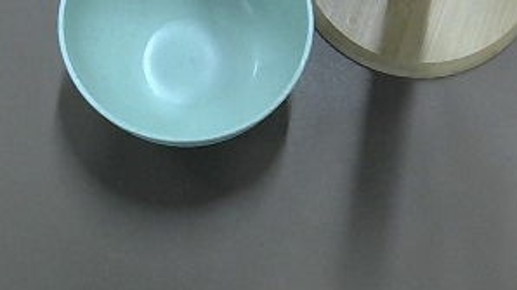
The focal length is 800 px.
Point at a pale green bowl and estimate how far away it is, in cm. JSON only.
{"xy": [186, 9], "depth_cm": 46.9}
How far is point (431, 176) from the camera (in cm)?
46.0
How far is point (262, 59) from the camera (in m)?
0.45
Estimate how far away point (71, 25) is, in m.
0.43
